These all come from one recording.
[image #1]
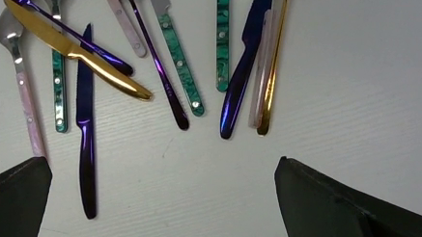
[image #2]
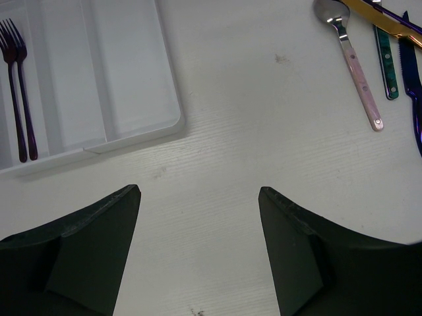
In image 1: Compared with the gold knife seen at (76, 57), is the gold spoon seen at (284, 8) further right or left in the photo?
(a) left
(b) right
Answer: b
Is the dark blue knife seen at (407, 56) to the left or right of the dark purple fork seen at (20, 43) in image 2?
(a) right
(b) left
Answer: a
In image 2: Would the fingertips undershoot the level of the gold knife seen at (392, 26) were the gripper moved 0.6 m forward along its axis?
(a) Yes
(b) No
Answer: b
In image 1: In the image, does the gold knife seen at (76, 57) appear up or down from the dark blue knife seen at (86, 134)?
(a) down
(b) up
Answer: b
